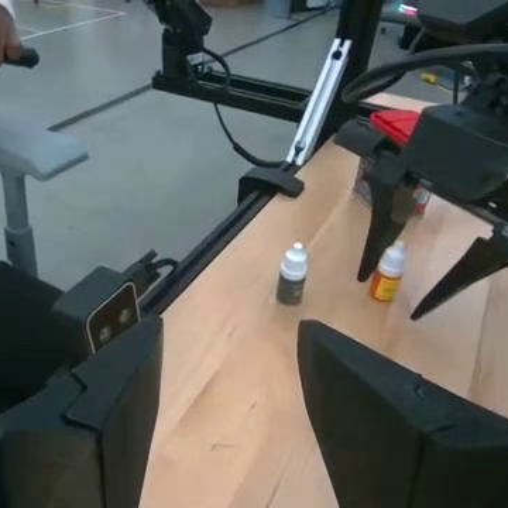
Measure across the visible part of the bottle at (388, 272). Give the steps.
Actual size ~ 4.6 cm
Edge pixels: (379, 301), (399, 242)
Apparent size = sqrt((399 - 379)**2 + (301 - 242)**2) = 62 px
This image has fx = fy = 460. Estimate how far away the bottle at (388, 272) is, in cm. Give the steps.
Distance = focal length * actual size / apparent size = 460 * 4.6 / 62 = 34.1 cm
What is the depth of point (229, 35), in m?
3.820
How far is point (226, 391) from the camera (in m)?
0.274
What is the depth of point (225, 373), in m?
0.284
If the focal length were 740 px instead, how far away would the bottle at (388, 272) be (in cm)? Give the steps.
Distance = focal length * actual size / apparent size = 740 * 4.6 / 62 = 54.9 cm
